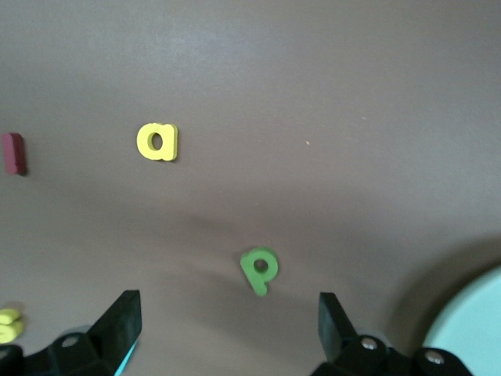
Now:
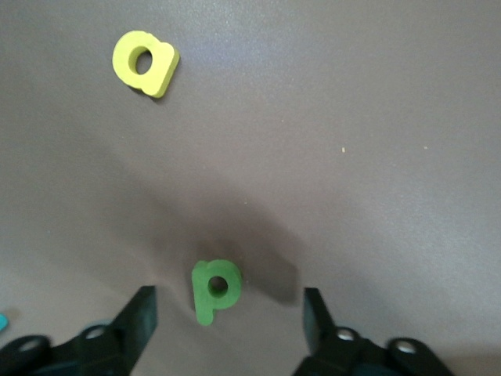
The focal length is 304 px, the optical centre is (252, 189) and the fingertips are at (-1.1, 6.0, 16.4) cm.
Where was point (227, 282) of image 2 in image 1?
[266, 261]
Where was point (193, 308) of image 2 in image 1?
[250, 286]
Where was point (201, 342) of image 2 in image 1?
[265, 309]
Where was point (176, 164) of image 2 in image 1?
[201, 196]
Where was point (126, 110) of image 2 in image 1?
[156, 174]
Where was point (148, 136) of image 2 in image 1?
[177, 186]
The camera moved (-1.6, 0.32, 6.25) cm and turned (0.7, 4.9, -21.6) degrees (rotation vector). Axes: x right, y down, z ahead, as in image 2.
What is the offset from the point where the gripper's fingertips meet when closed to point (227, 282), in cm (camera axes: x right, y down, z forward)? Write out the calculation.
In image 1: (266, 261)
Lens distortion: small
Without the rotation = (266, 261) rotated by (-0.7, -4.9, 21.6) degrees = (212, 260)
Shift in y = 260 - 282 = -22 px
Pixels from centre = 260 - 189 = 71 px
Depth = (focal length * move down - pixels from centre * move ahead) / shift = (304 * 0.32 - 71 * 6.25) / (-22) = (97.28 - 443.75) / (-22) = -346.47 / (-22) = 15.7 cm
Right of the camera = (x - centre x) * depth / focal length = (227 - 252) * 15.7 / 304 = -1.3 cm
Down from the camera = (y - centre y) * depth / focal length = (282 - 189) * 15.7 / 304 = 4.8 cm
Offset = (right, down, depth) - fingertips = (-1.3, 4.8, 15.7) - (-1.1, 6.0, 16.4) = (-0.2, -1.2, -0.7) cm
Would the fingertips close on that exact spot? maybe
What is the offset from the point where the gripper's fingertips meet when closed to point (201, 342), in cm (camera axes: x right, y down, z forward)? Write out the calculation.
In image 1: (265, 309)
Lens distortion: small
Without the rotation = (265, 309) rotated by (-0.7, -4.9, 21.6) degrees = (193, 305)
Shift in y = 305 - 342 = -37 px
Pixels from centre = 305 - 189 = 116 px
Depth = (focal length * move down - pixels from centre * move ahead) / shift = (304 * 0.32 - 116 * 6.25) / (-37) = (97.28 - 725) / (-37) = -627.72 / (-37) = 17.0 cm
Right of the camera: about -2.9 cm
Down from the camera: about 8.7 cm
Offset = (right, down, depth) - fingertips = (-2.9, 8.7, 17.0) - (-1.1, 6.0, 16.4) = (-1.8, 2.7, 0.6) cm
Would the fingertips close on that exact spot? no
